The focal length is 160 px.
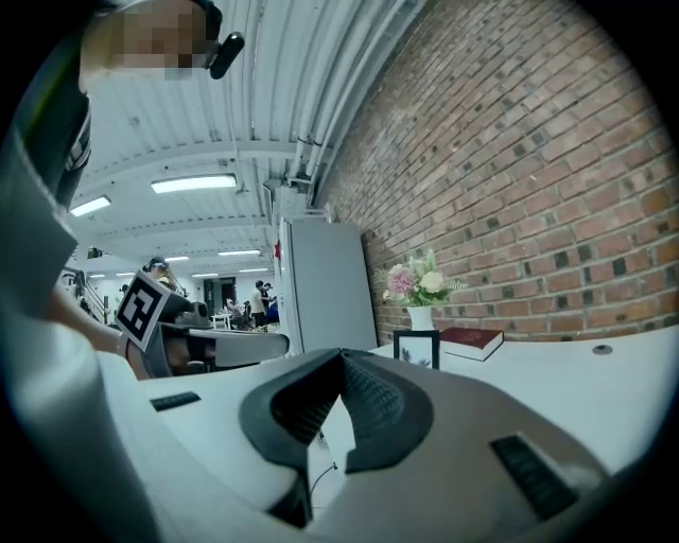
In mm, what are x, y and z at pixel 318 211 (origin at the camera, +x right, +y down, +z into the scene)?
(-228, -628, 1758)

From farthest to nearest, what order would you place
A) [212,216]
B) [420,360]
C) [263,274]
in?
[263,274] > [212,216] > [420,360]

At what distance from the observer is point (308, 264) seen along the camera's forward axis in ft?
3.20

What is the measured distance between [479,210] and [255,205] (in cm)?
348.6

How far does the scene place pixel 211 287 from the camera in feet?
13.47

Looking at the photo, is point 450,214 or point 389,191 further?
point 389,191

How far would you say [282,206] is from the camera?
2.57 metres

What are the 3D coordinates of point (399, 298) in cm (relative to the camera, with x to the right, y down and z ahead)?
(13.0, 6.9, 32.5)

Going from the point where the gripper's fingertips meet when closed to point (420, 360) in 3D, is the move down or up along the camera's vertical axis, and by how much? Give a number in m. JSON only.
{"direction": "down", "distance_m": 0.161}

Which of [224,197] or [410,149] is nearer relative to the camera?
[410,149]

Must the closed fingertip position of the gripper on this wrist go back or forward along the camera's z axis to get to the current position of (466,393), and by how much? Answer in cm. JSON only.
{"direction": "back", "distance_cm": 6.4}

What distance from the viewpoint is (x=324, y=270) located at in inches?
39.51

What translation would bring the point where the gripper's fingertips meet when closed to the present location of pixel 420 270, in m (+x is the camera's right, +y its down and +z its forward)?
(0.183, -0.043, 0.213)

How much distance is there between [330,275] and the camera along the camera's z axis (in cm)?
101.1

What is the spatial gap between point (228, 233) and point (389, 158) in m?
4.18

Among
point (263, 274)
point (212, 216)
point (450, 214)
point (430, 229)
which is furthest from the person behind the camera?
point (263, 274)

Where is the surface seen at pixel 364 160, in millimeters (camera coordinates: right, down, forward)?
(205, -844, 1127)

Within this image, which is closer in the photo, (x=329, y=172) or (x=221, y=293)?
(x=329, y=172)

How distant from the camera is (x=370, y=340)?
101.3 centimetres

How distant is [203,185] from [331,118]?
5.841ft

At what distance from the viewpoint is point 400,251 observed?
0.88 m

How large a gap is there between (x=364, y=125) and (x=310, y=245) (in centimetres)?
109.9

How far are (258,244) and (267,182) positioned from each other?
7.956 ft

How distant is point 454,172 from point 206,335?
2.779ft

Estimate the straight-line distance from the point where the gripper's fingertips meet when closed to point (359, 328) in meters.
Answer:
0.97

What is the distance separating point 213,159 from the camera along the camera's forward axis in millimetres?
1626

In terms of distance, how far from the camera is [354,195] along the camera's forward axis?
4.333 feet
